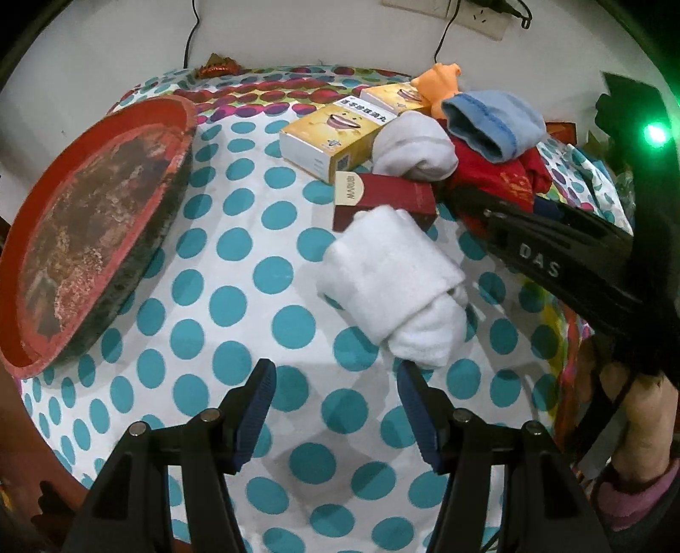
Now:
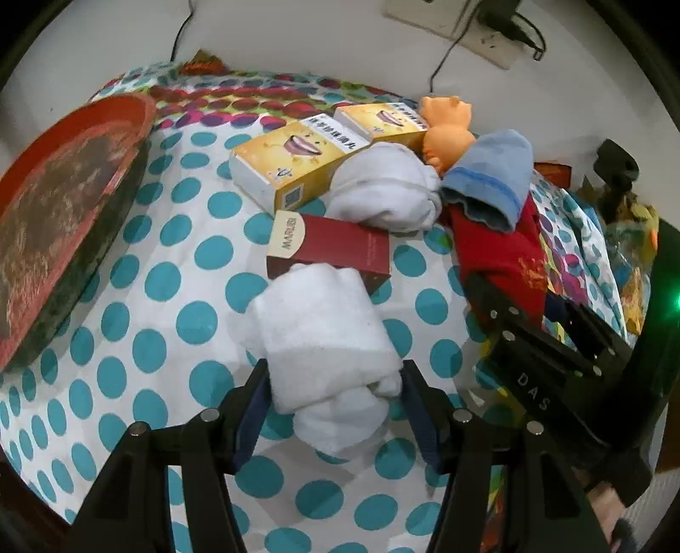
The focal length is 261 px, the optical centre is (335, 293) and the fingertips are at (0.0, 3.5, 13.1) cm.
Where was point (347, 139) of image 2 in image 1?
[377, 114]
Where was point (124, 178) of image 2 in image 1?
[183, 161]
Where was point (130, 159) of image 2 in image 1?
[186, 144]
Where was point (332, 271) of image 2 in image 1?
[393, 208]
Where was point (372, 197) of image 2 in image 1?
[409, 152]
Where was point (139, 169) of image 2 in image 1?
[190, 156]
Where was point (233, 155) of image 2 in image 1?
[284, 134]
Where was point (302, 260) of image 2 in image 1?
[365, 206]
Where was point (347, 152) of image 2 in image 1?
[381, 124]
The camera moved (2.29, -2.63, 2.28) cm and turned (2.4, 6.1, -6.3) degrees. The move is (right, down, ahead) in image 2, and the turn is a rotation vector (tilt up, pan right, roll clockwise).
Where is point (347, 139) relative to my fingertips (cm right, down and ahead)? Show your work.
Match in image 1: (377, 114)
Lens distortion: too large to triangulate
Depth by eye ≈ 16.3 cm
Right of the camera ≈ 0.8 cm
Down from the camera ≈ -11.0 cm
Offset = (right, down, depth) − fingertips = (0.8, -11.0, 16.3) − (0.0, 3.5, 13.1) = (0.8, -14.5, 3.2) cm
Would the fingertips close on that exact spot? no
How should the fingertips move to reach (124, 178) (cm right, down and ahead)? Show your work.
Match in image 1: (183, 161)
Lens distortion: too large to triangulate
Depth by eye ≈ 11.1 cm
Right of the camera ≈ -13.1 cm
Down from the camera ≈ -7.2 cm
Offset = (right, down, depth) − fingertips = (-13.1, -7.2, 11.1) − (0.0, 3.5, 13.1) = (-13.1, -10.7, -2.0) cm
Would the fingertips close on that exact spot? no
